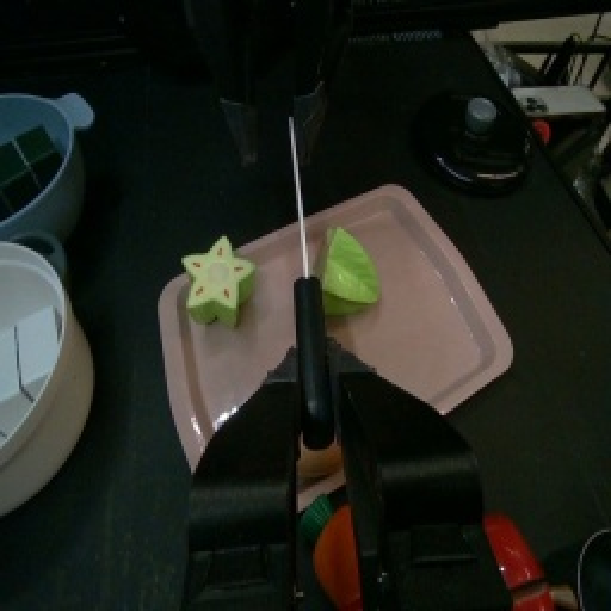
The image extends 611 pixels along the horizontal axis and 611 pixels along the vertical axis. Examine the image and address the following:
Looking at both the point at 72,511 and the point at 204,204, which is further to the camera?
the point at 204,204

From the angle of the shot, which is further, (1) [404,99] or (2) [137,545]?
(1) [404,99]

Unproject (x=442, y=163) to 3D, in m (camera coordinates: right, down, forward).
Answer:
(0.135, -0.108, 0.372)

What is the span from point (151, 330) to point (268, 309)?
92mm

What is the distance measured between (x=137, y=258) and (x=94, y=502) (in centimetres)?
15.5

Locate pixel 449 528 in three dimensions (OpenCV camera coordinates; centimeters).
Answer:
(2.8, 3.2, 7.2)

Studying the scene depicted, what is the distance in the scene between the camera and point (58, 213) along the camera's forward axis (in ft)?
0.953

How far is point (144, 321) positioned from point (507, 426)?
0.276 metres

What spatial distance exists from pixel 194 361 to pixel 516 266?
0.924ft

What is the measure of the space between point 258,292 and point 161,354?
3.28 inches

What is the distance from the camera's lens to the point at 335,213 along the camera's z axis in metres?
0.341

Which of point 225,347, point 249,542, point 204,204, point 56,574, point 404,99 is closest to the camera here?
point 249,542

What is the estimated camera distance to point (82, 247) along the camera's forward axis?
1.083 feet

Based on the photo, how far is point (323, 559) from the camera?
0.198 meters

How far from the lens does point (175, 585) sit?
0.216 metres

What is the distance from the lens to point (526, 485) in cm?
24.5

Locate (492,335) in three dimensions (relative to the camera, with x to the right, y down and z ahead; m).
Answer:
(0.142, 0.016, 0.284)

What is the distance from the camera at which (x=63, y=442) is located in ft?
0.708

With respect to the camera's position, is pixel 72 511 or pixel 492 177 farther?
pixel 492 177

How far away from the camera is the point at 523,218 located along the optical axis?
0.358m

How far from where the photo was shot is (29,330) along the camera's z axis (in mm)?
239

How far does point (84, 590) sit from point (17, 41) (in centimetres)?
49.9

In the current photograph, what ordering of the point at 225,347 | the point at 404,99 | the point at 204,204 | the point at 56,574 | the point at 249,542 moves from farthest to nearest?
1. the point at 404,99
2. the point at 204,204
3. the point at 225,347
4. the point at 56,574
5. the point at 249,542
